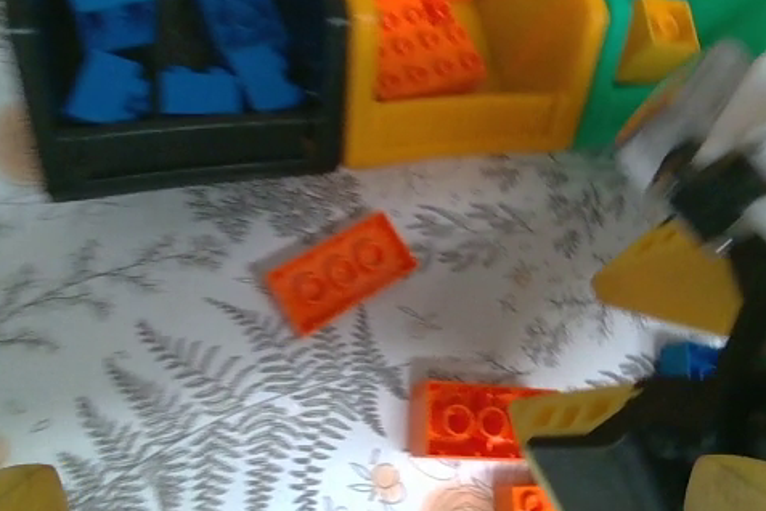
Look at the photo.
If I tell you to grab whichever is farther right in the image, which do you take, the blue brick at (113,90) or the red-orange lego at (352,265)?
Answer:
the red-orange lego
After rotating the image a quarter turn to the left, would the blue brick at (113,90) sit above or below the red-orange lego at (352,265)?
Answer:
below
